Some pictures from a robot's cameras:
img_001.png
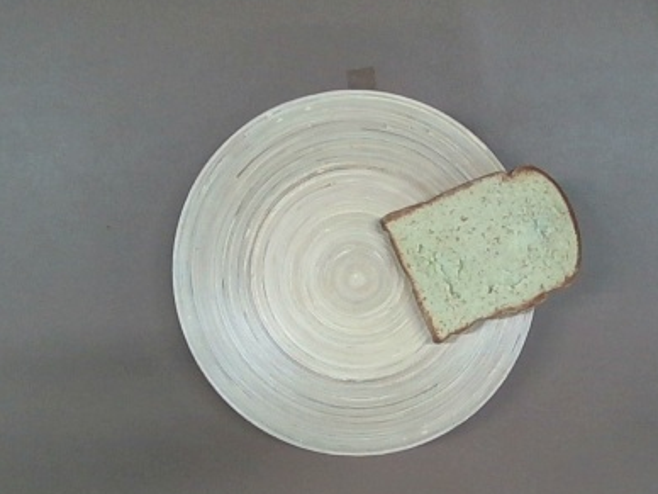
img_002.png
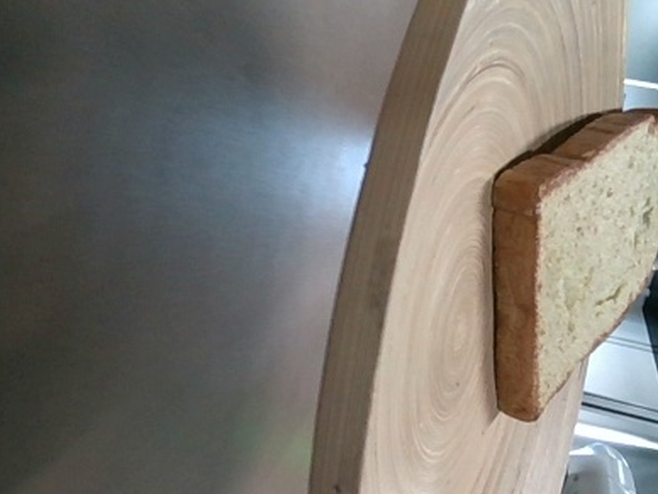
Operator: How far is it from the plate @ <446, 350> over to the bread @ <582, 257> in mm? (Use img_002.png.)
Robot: Just about 82 mm.
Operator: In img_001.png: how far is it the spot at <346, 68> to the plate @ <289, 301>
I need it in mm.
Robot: I get 204 mm.
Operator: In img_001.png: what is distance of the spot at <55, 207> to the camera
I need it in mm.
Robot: Close to 596 mm.
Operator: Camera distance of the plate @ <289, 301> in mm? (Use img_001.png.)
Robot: 571 mm.
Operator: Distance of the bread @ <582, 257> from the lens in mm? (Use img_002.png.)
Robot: Close to 256 mm.
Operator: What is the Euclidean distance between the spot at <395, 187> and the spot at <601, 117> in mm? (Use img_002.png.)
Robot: roughly 200 mm
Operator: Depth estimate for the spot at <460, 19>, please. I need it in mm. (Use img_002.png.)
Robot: It's about 118 mm away.
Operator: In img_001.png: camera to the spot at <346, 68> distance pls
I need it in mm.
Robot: Its depth is about 573 mm.
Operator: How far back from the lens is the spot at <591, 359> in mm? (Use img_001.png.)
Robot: Estimated at 560 mm.
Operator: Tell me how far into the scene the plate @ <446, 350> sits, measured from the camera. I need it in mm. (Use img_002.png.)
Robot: Estimated at 213 mm.
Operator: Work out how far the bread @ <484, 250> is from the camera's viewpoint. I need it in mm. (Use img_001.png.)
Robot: The camera is 519 mm from the bread @ <484, 250>.
